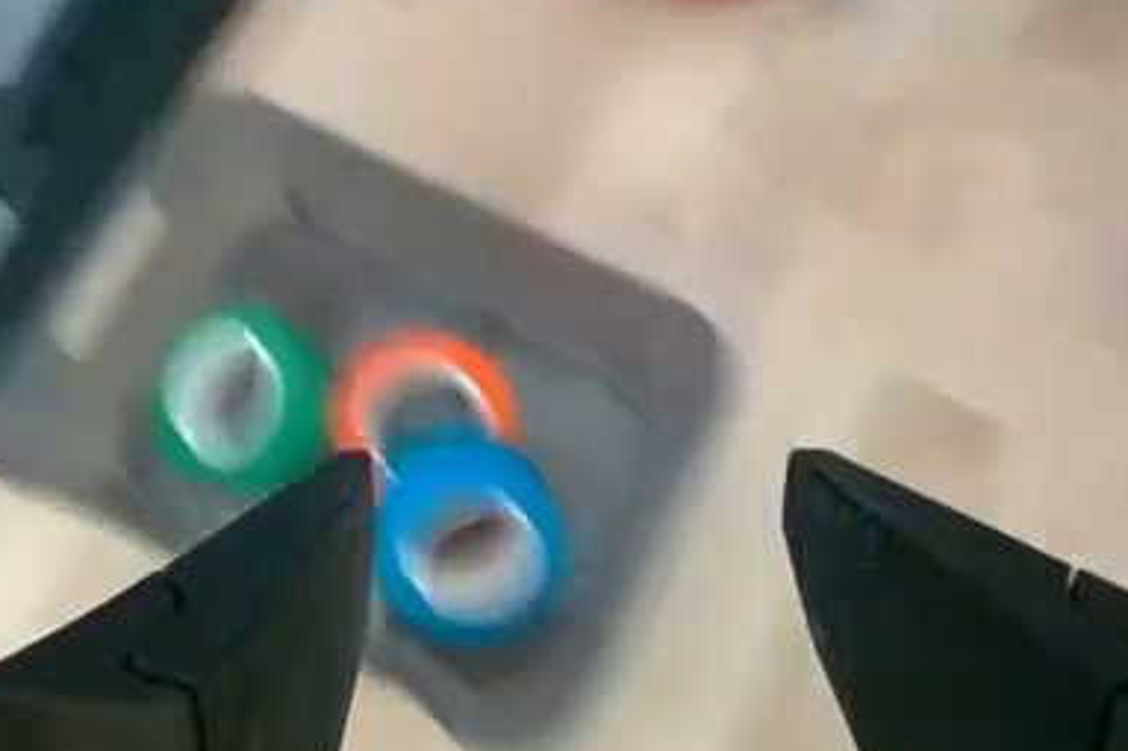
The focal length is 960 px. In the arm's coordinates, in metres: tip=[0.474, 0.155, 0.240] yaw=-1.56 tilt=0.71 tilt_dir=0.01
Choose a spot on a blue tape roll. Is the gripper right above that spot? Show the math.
Blue tape roll: at (466, 534)
Spot straight below the gripper: (525, 605)
Gap right in the image ≈ -0.019 m
Gap up in the image ≈ 0.021 m
Image right, in the arm's axes = (cos(yaw), sin(yaw)) = (cos(-1.56), sin(-1.56)) = (0.011, -1.000)
Image up, in the arm's axes = (-sin(yaw), cos(yaw)) = (1.000, 0.011)
Move = gap right × image right + gap up × image up = -0.019 × (0.011, -1.000) + 0.021 × (1.000, 0.011) = (0.021, 0.019) m
New position = tip + move = (0.474, 0.155) + (0.021, 0.019) = (0.495, 0.174) m
Length of the move = √(0.021² + 0.019²) = 0.028 m
Lined up (within 0.02 m)? 0.028 ≥ 0.02, so no
